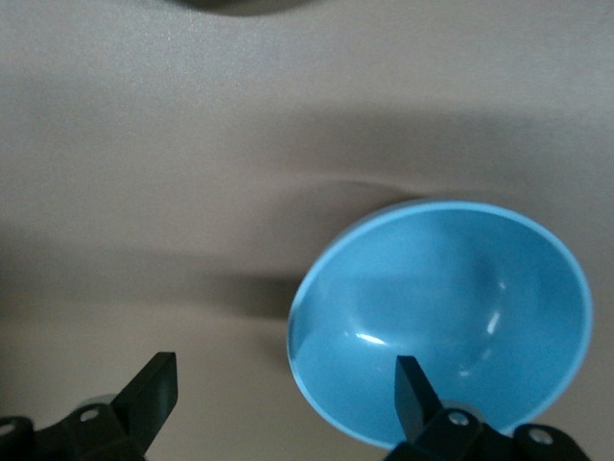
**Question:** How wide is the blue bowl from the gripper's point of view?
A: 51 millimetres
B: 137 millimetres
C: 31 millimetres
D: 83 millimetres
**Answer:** B

